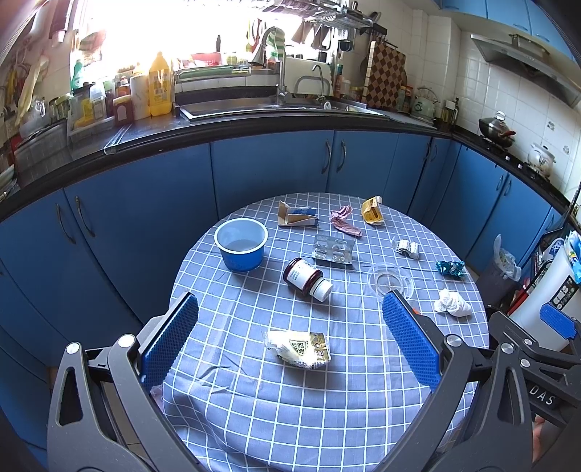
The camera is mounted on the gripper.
**Question:** Depth-wise, point (137, 322) or point (361, 276): which comes first?
**Answer:** point (361, 276)

**Question:** Depth-wise, point (199, 152) or point (296, 273): which comes first?
**Answer:** point (296, 273)

**Question:** Depth-wise, point (210, 178) or point (256, 348): which comes first?
**Answer:** point (256, 348)

**Question:** Estimate the distance between the camera and point (362, 314). Round it.
**Answer:** 31 cm

**Question:** Estimate, in the real 3D scene, the distance from point (361, 276) to point (256, 348). Round it.
**Answer:** 21 cm

**Question:** How far would I have to move to get from point (199, 152) to point (210, 178) in a straight line? Round it.
**Answer:** 7 cm

